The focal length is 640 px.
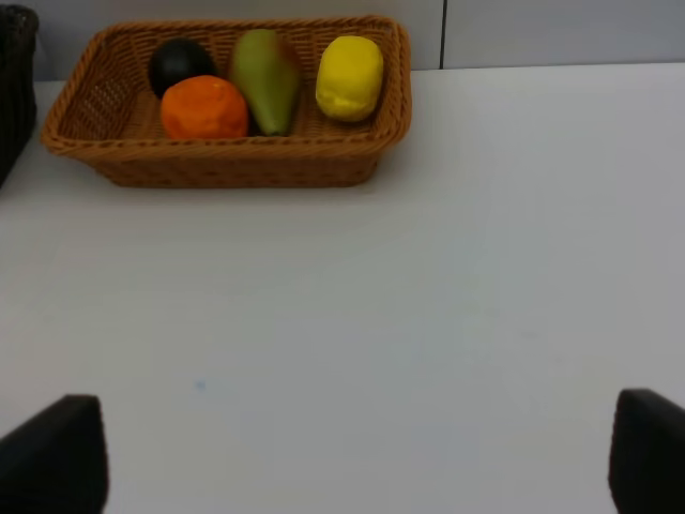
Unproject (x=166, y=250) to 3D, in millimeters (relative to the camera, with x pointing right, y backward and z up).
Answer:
(-139, -517, 9)

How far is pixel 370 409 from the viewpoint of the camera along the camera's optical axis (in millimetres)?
413

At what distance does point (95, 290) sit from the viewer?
49.3 cm

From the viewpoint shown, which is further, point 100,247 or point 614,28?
point 614,28

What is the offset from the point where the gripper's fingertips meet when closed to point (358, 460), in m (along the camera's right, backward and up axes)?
(0.006, -0.271, -0.090)

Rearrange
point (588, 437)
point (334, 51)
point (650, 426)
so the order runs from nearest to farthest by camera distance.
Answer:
point (650, 426) < point (588, 437) < point (334, 51)

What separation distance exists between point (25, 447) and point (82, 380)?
1.215ft

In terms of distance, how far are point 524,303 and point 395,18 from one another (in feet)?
1.056

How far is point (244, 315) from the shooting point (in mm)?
469

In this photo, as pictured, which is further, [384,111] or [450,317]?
[384,111]

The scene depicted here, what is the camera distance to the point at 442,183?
552 millimetres

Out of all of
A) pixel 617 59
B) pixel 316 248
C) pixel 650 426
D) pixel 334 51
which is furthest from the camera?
pixel 617 59

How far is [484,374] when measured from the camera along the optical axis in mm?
426

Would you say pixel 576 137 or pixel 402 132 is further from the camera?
pixel 576 137

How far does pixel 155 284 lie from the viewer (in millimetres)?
494

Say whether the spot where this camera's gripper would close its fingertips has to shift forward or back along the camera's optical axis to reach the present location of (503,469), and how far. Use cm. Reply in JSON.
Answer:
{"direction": "forward", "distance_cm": 26.3}

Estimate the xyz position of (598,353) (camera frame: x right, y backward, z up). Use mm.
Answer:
(172, -432, -61)

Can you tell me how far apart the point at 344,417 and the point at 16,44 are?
0.420 metres

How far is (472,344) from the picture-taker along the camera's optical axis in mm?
442

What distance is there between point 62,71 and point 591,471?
62.6 centimetres

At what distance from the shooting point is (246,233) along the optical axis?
1.720 ft

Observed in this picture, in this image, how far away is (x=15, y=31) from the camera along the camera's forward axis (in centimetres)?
57.1

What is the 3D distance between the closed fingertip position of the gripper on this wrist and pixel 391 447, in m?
0.289

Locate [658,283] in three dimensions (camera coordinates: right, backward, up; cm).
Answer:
(22.9, -46.9, -1.6)

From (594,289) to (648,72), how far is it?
0.977ft

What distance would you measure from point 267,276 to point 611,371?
250 millimetres

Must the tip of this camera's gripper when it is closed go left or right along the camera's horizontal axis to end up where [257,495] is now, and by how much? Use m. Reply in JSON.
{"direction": "left", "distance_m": 0.053}
